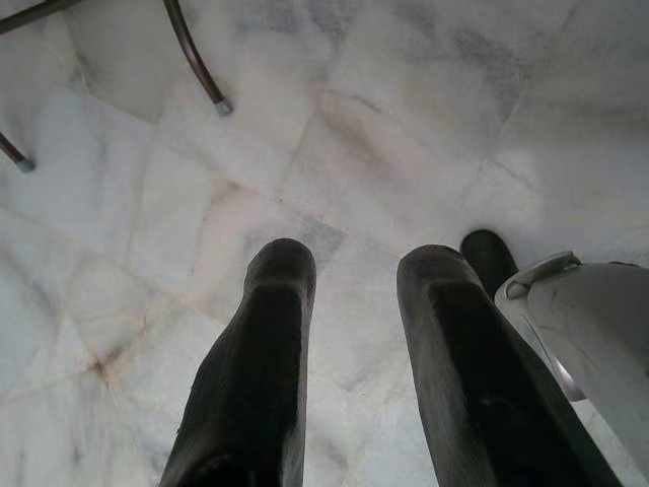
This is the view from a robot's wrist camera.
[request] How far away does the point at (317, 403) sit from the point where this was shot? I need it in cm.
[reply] 69.6
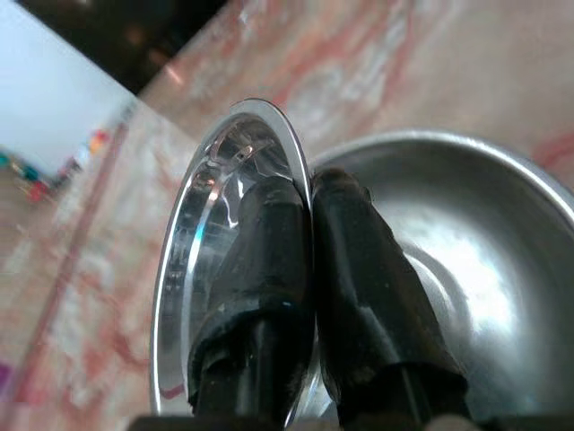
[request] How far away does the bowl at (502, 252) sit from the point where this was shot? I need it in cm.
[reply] 13.6
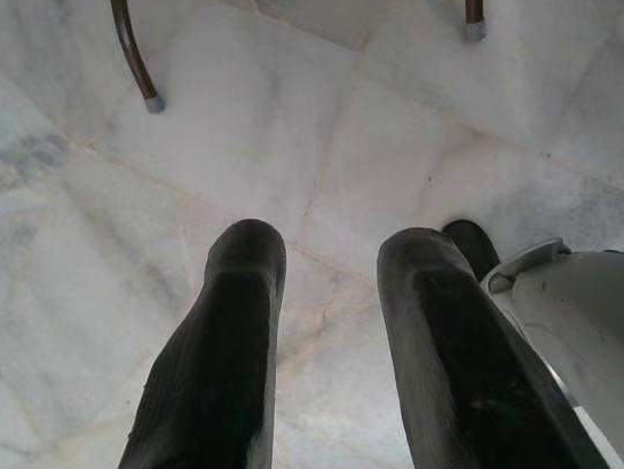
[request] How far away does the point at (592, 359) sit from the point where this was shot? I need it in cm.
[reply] 17.9
